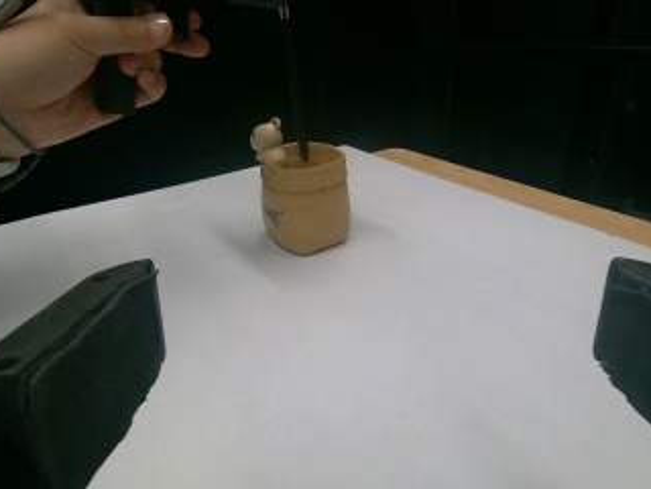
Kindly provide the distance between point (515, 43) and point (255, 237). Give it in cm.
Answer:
~125.1 cm
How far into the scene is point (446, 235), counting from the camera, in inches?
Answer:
~15.7 in
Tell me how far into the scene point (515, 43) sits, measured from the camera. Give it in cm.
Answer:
~131.1 cm
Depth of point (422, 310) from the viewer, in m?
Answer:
~0.304 m
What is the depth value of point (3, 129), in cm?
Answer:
~27.8 cm
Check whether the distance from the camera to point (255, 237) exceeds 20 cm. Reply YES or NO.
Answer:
YES
